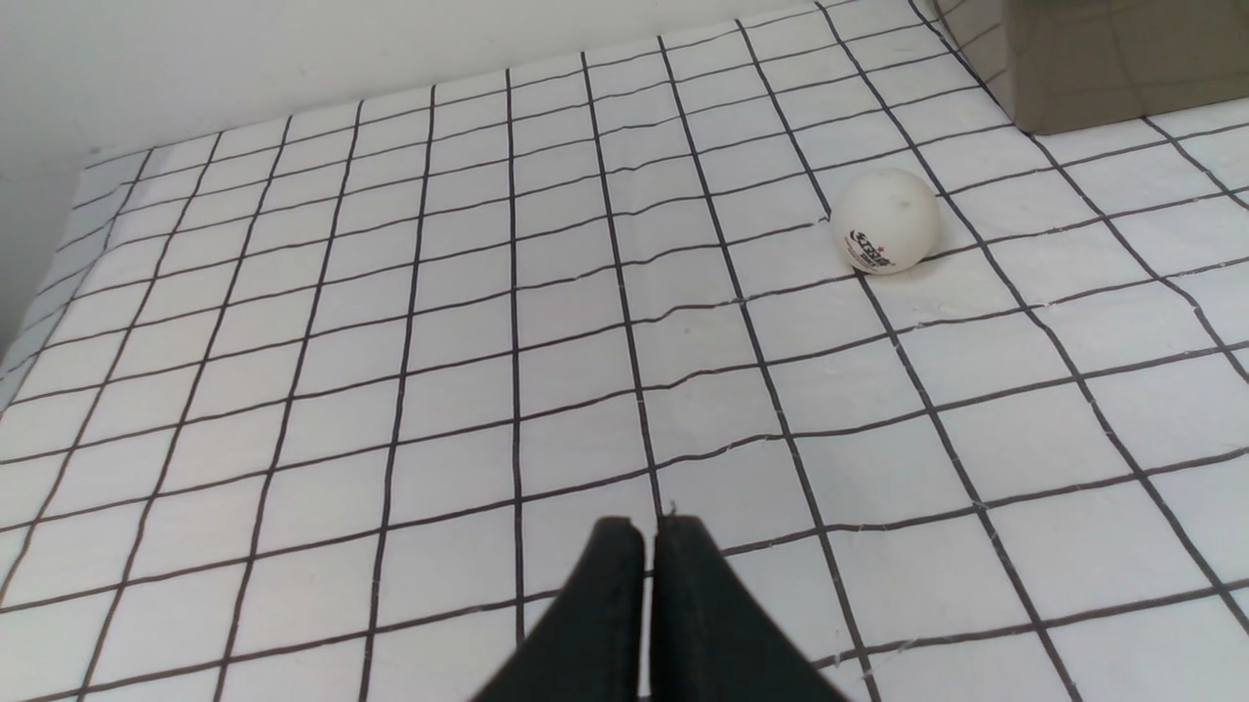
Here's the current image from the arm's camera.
The scene depth at the table tennis ball is 0.320 m.
The width of the table tennis ball is 0.037 m.
